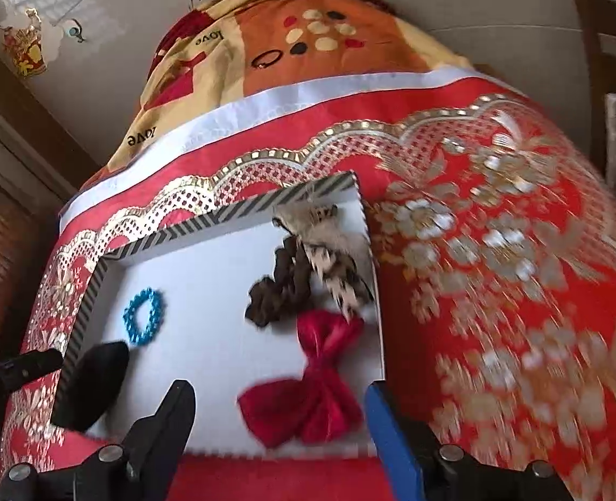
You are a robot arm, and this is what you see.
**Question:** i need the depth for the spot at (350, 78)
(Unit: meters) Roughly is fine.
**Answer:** 0.36 meters from the camera.

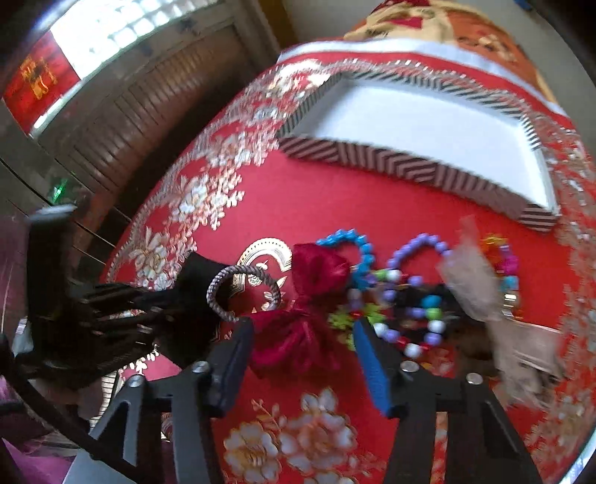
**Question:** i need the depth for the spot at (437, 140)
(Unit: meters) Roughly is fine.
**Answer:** 0.22 meters from the camera.

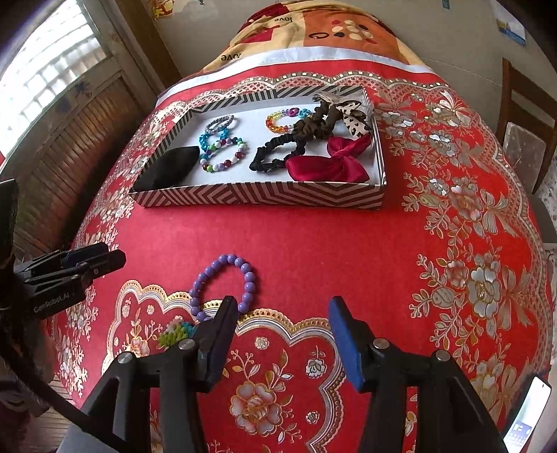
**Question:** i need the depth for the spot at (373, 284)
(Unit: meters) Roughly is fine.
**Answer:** 0.16 meters from the camera.

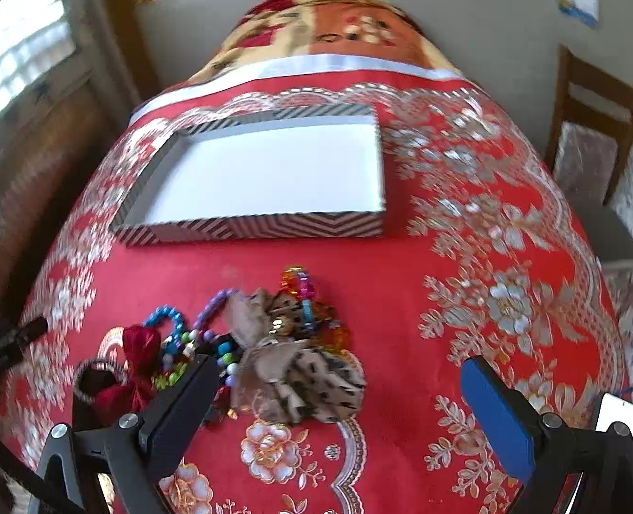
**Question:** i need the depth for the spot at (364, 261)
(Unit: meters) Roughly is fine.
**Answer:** 0.26 meters from the camera.

